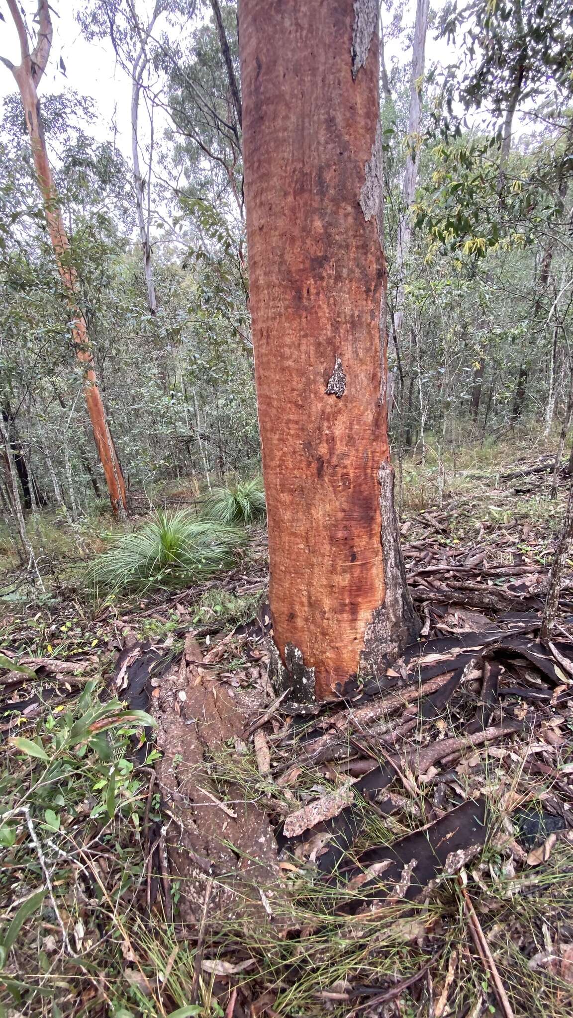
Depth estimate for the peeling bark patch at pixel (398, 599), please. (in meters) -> 1.585 meters
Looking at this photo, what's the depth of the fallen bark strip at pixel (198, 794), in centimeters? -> 134.8 centimeters
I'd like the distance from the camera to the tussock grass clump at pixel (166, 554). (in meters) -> 2.975 meters
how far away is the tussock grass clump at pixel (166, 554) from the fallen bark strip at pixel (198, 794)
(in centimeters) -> 175.7 centimeters
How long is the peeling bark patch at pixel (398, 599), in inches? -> 24.5 inches
